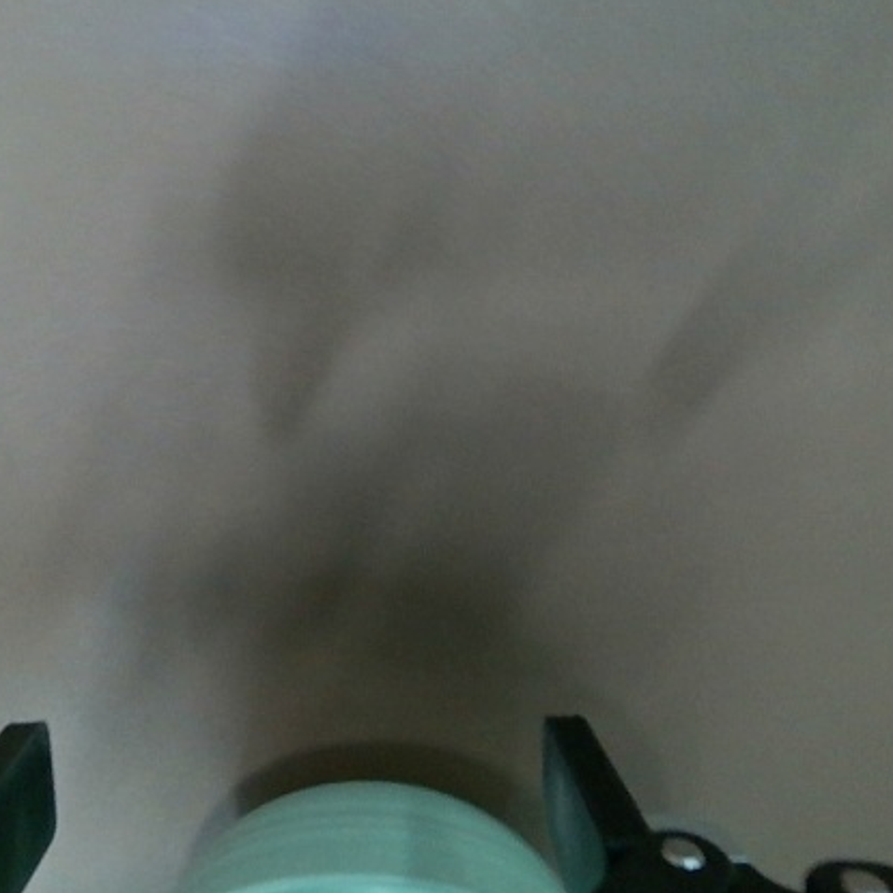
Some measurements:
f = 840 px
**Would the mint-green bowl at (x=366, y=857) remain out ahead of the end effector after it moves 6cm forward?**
nope

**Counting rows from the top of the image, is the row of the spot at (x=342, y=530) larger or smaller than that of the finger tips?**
smaller

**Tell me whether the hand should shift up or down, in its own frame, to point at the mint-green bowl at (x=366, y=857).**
down

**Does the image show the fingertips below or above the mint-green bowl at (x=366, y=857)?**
above

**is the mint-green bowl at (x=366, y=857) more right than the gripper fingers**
yep

